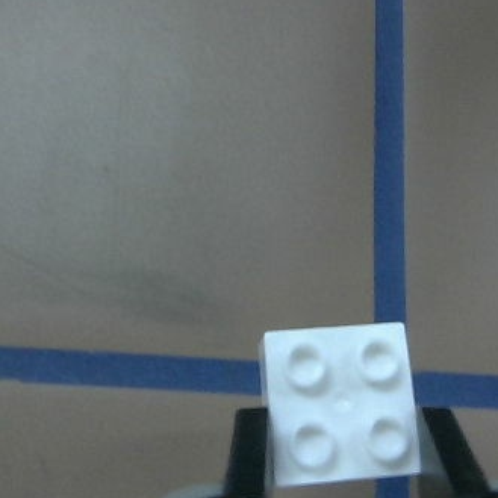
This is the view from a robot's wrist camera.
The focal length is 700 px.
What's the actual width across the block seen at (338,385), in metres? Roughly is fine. 0.03 m
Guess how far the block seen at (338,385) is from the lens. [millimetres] 152 mm
